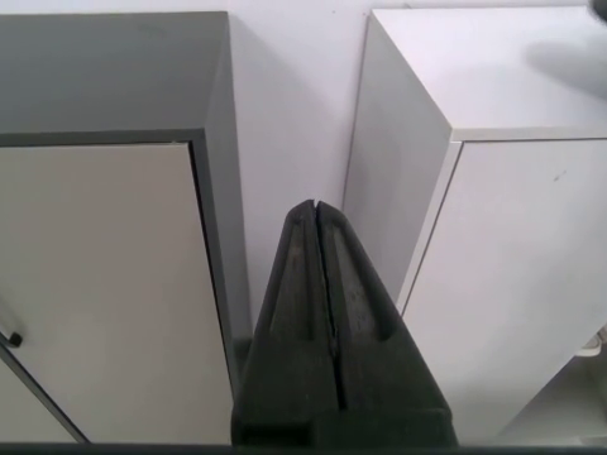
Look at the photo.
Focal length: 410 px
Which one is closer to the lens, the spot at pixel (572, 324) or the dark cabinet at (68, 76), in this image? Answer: the dark cabinet at (68, 76)
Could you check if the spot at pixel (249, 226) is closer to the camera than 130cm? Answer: yes
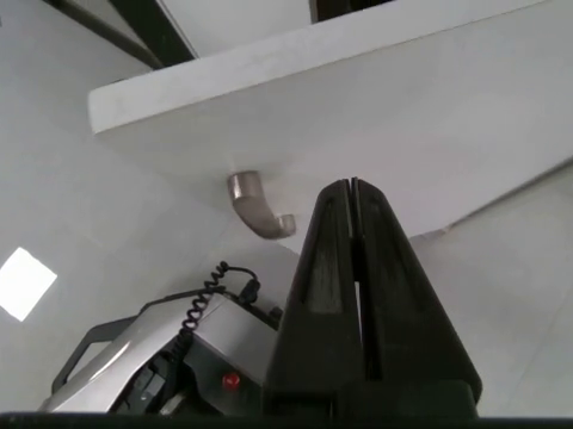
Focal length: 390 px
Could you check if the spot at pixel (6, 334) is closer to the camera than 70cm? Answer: no
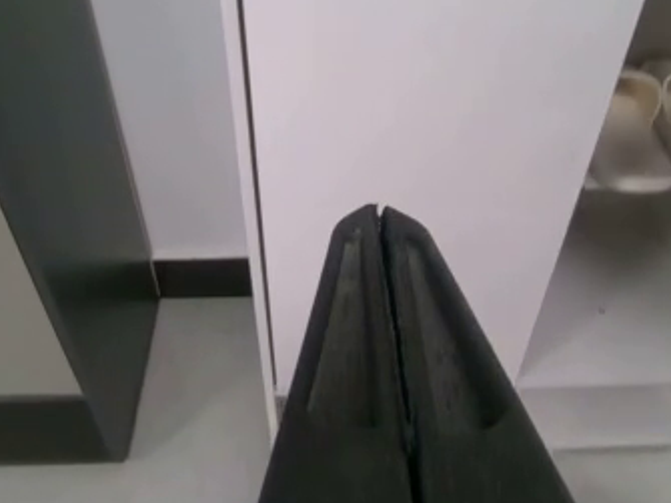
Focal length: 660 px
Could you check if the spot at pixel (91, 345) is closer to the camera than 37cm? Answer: no
